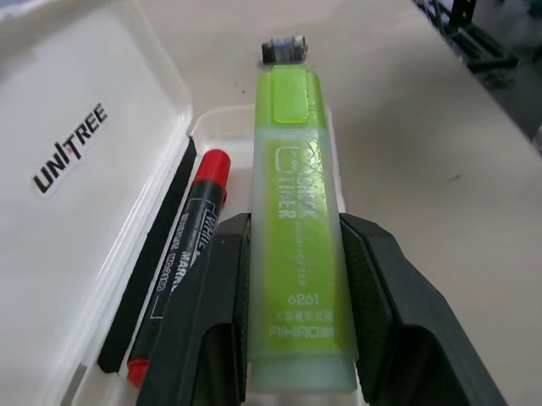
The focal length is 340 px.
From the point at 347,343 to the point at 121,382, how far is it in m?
0.096

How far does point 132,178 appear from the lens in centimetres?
15.9

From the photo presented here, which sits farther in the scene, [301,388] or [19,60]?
[19,60]

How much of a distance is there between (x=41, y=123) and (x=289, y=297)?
106 mm

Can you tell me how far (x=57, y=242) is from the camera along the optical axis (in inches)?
4.62

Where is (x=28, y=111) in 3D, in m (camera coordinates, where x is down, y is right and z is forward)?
(-0.032, -0.082, 0.112)

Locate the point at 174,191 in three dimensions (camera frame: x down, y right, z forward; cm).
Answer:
(-0.7, -5.1, 17.8)

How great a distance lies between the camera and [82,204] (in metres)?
0.130

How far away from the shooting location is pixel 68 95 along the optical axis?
5.05 inches

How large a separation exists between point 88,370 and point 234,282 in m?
0.087

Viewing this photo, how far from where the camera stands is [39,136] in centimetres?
11.5

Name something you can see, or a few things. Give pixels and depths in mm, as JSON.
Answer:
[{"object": "green marker", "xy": [297, 254], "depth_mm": 81}, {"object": "red marker", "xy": [198, 228], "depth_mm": 149}]

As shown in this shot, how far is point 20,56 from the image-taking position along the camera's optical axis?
0.111 metres

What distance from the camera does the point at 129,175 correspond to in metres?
0.157

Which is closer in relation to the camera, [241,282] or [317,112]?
[241,282]

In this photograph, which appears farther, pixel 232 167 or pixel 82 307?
pixel 232 167

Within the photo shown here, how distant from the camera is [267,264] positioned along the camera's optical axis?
8.1 centimetres

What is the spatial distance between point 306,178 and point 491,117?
18.9 cm
